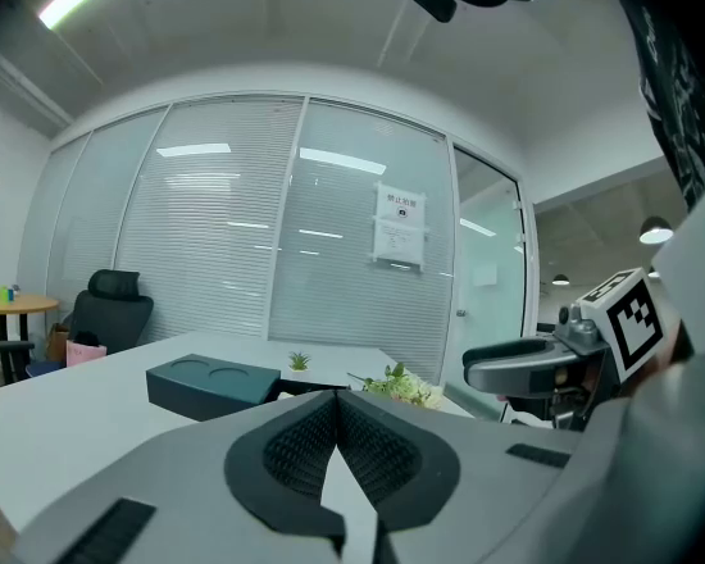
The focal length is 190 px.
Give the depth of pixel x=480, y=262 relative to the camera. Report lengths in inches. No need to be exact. The camera sees pixel x=480, y=262 at a depth of 78 in.
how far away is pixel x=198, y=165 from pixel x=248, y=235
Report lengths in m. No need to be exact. The direct distance between pixel x=248, y=235 and pixel x=198, y=165 works out to 0.63 m.
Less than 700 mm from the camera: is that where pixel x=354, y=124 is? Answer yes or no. No.
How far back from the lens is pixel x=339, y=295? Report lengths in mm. Looking through the camera, pixel x=339, y=295 is about 1054 mm away.
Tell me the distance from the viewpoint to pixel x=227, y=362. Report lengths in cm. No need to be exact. The range from the camera to pixel x=227, y=362 is 38 cm.
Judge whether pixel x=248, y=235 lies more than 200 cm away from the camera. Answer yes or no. No.
